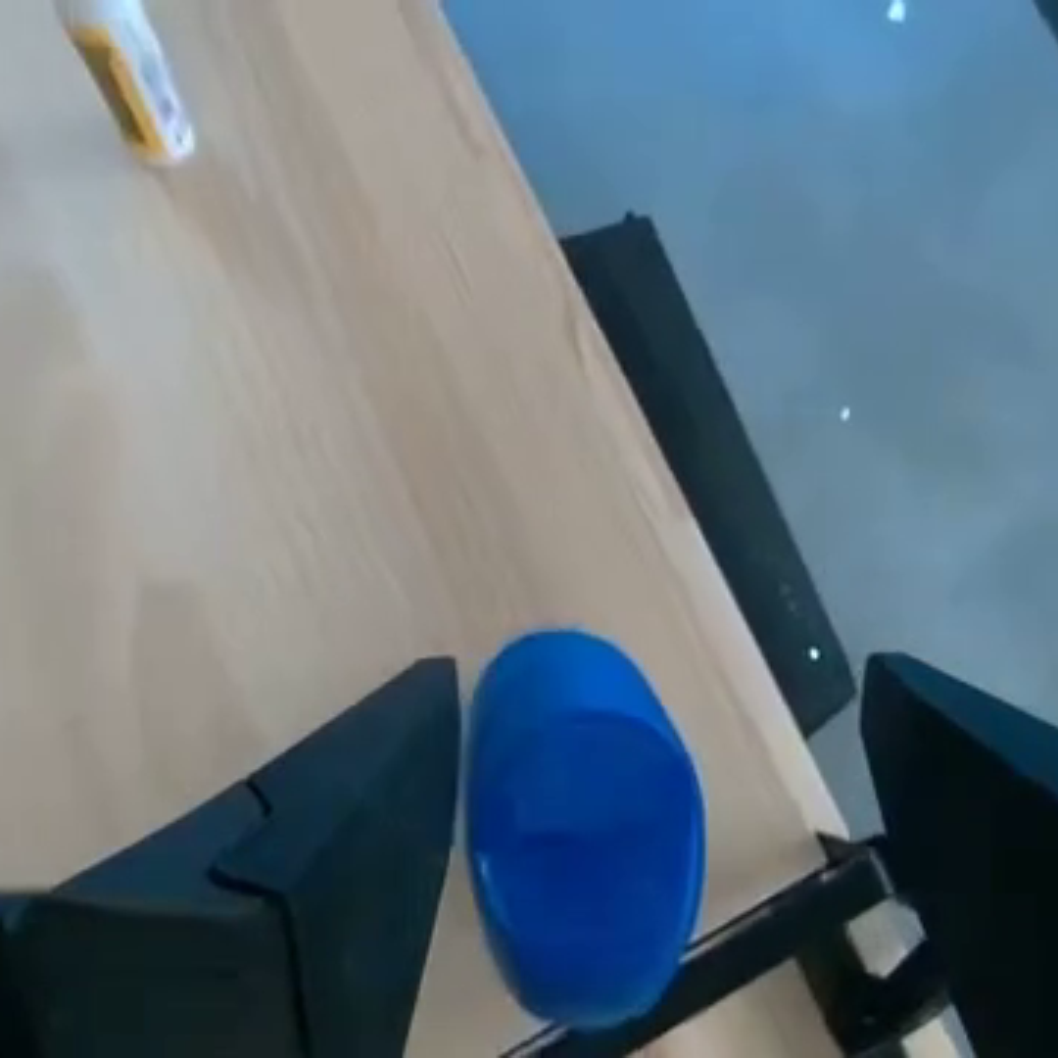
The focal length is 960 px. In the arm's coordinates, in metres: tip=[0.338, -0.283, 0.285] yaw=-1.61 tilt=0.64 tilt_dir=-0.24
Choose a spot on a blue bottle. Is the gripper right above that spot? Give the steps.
Blue bottle: pixel (583, 830)
Going straight down, the gripper lands at: (604, 720)
Offset right in the picture ≈ -0.003 m
Offset up in the picture ≈ -0.017 m
Picture right, in the arm's axes = (cos(yaw), sin(yaw)) = (cos(-1.61), sin(-1.61)) = (-0.039, -0.999)
Picture up, in the arm's axes = (-sin(yaw), cos(yaw)) = (0.999, -0.039)
Move = offset right · picture right + offset up · picture up = -0.003 · (-0.039, -0.999) + (-0.017) · (0.999, -0.039) = (-0.017, 0.004) m
Goal = tip + move = (0.338, -0.283) + (-0.017, 0.004) = (0.321, -0.279) m
Distance to move = √((-0.017)² + 0.004²) = 0.017 m
Lined up (within 0.02 m)? 0.017 < 0.02, so yes
